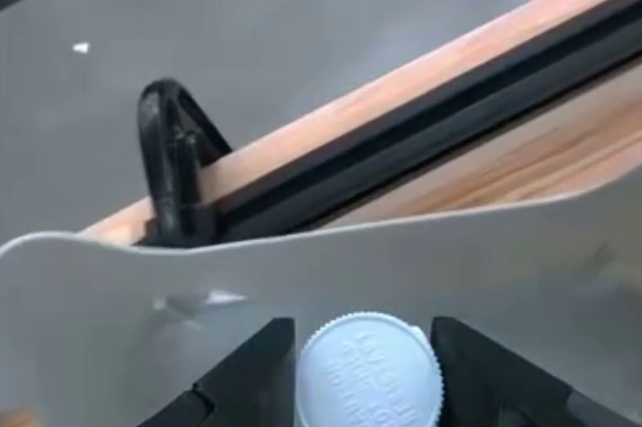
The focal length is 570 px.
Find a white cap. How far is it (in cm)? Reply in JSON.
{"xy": [368, 377], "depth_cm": 8.9}
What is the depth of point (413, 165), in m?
0.194
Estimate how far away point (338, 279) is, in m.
0.165
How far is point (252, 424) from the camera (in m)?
0.068
